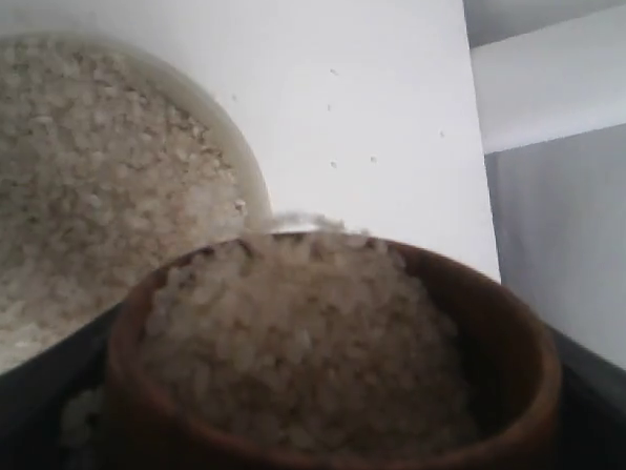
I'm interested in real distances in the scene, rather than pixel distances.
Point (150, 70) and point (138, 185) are 4.2 cm apart.
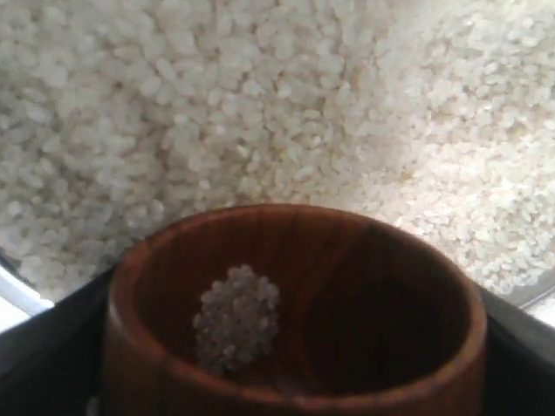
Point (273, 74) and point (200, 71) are 1.8 cm apart.
